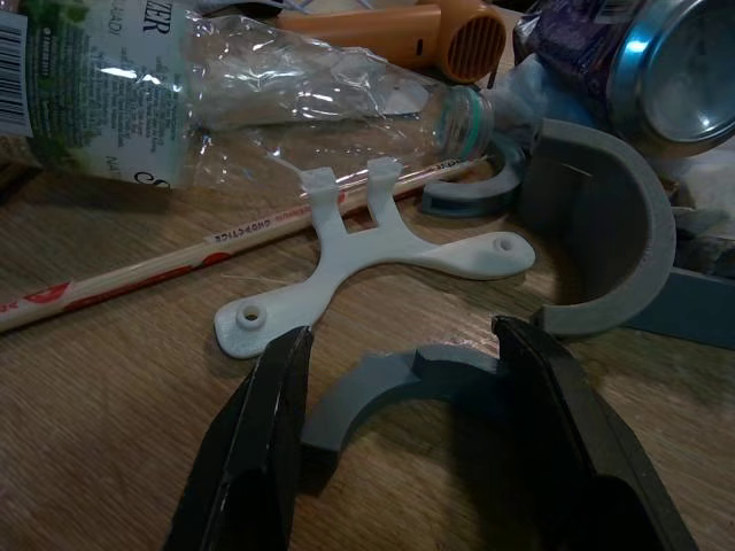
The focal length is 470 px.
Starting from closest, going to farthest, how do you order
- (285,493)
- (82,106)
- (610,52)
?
1. (285,493)
2. (82,106)
3. (610,52)

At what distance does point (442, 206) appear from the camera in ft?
0.572

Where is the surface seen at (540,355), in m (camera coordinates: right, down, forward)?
(0.031, 0.016, 0.086)

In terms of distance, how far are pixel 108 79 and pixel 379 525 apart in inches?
5.20

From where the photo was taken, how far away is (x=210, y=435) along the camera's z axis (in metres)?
0.075

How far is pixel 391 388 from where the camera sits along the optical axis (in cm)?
10.4

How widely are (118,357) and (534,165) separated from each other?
13.8 cm

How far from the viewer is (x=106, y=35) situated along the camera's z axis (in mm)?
130

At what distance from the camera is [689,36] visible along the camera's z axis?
0.496 feet

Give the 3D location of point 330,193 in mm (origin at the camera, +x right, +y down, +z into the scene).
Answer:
(-13, -25, 157)

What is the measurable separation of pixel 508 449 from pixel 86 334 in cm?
11.2

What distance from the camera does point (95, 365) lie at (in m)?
0.120

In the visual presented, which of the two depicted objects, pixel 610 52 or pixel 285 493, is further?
pixel 610 52

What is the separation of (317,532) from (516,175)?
0.143m

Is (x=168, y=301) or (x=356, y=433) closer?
(x=356, y=433)

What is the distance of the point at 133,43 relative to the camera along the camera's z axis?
0.132m

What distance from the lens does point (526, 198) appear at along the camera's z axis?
6.59 inches

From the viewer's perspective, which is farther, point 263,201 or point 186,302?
point 263,201

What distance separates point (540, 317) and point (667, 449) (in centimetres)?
4.5

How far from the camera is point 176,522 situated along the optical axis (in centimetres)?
6.7

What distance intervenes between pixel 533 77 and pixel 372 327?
0.130 meters

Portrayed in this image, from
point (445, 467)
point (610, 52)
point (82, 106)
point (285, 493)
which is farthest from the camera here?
point (610, 52)

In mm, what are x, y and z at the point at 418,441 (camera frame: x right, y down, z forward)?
(11, 38, 104)
